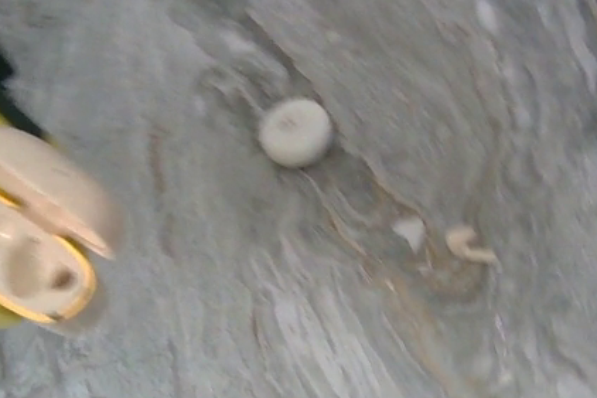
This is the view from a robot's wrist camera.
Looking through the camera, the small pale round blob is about 370 mm away.
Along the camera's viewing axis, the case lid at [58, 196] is 140 mm out.
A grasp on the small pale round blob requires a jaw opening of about 50 mm.
